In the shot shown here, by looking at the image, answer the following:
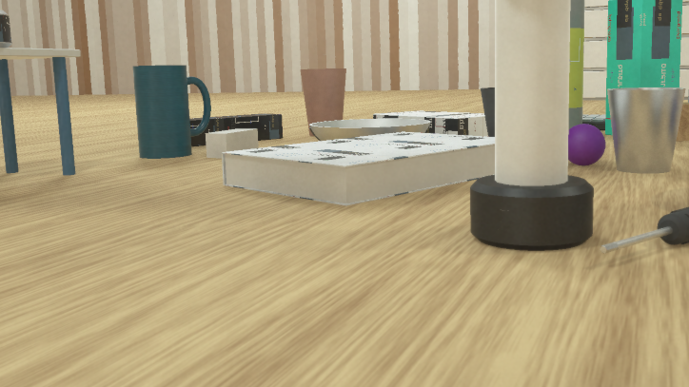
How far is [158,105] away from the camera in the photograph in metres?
0.899

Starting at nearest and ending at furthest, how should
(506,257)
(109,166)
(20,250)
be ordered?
(506,257), (20,250), (109,166)

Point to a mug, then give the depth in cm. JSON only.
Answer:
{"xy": [167, 110], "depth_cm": 90.2}

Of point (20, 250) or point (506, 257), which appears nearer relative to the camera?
point (506, 257)

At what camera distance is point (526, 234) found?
39.6 cm

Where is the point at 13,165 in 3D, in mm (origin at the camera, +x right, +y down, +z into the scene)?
(-363, -31, 812)

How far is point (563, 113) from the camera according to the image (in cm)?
40.4

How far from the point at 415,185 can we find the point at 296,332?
33.4 centimetres

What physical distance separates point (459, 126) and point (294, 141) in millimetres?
283

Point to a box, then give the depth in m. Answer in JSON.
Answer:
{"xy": [642, 44], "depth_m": 0.961}

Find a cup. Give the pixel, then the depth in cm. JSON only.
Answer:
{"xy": [324, 94], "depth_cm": 112.8}

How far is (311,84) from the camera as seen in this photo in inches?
44.44

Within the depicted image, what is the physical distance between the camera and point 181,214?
542 mm

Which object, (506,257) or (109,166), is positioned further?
(109,166)

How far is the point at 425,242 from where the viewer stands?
42.8 cm

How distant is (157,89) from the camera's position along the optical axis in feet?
2.938

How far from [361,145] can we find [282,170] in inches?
4.25

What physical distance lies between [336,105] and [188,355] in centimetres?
89.3

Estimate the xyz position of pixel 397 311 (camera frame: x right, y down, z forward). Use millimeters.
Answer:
(23, 50, 309)

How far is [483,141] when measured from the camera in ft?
2.296
